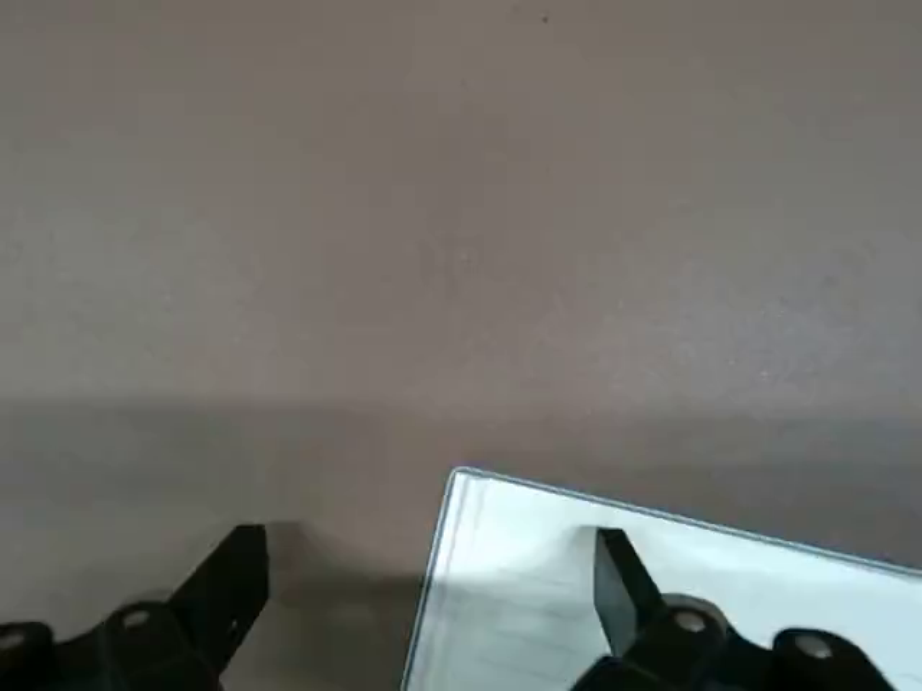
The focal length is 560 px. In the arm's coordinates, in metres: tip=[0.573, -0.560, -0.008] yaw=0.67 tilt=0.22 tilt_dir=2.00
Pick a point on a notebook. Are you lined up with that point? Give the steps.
Notebook: pixel (507, 622)
Where the gripper would land: (433, 534)
Gap right in the picture ≈ 0.019 m
Gap up in the picture ≈ -0.021 m
Picture right, in the arm's axes = (cos(yaw), sin(yaw)) = (cos(0.67), sin(0.67)) = (0.784, 0.621)
Picture up, in the arm's axes = (-sin(yaw), cos(yaw)) = (-0.621, 0.784)
Move = gap right * picture right + gap up * picture up = 0.019 * (0.784, 0.621) + (-0.021) * (-0.621, 0.784) = (0.028, -0.005) m
Goal = tip + move = (0.573, -0.560) + (0.028, -0.005) = (0.601, -0.565) m
Distance to move = sqrt(0.028^2 + (-0.005)^2) = 0.028 m
Lined up (within 0.02 m)? 0.028 >= 0.02, so no
